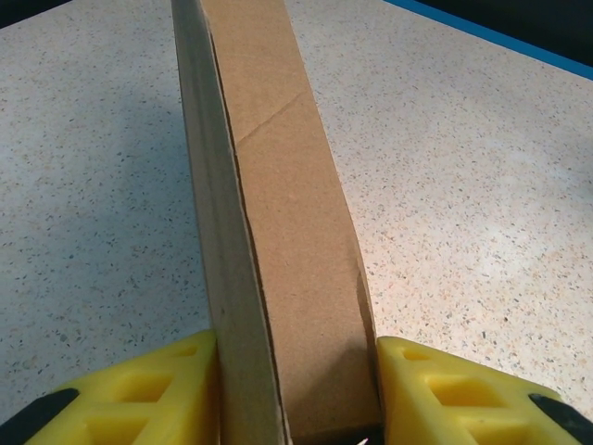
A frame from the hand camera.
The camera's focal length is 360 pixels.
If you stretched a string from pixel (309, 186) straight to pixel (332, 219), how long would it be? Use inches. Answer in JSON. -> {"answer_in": 0.5}
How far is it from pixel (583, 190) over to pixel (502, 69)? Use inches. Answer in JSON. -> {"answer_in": 8.9}
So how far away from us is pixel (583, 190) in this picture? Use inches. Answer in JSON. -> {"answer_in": 15.1}
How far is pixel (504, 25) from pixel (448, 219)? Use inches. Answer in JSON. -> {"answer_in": 17.7}
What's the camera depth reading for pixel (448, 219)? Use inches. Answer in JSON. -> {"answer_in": 13.3}
